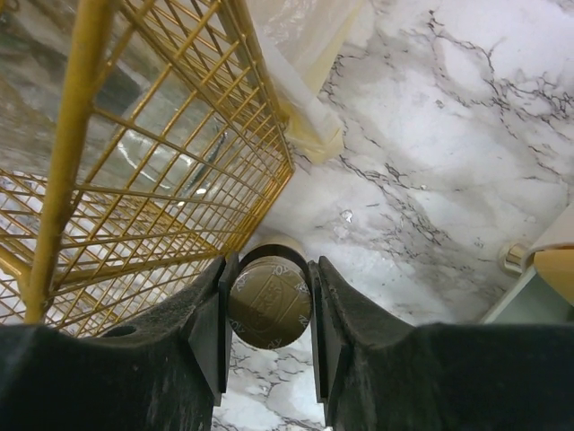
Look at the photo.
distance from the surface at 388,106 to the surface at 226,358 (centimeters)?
21.8 centimeters

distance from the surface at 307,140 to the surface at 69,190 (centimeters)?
9.3 centimeters

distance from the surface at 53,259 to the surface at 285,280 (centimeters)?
6.7 centimeters

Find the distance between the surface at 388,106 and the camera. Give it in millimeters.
263 millimeters

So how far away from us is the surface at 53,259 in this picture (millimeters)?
65 millimeters

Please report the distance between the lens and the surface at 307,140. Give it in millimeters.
135 millimeters

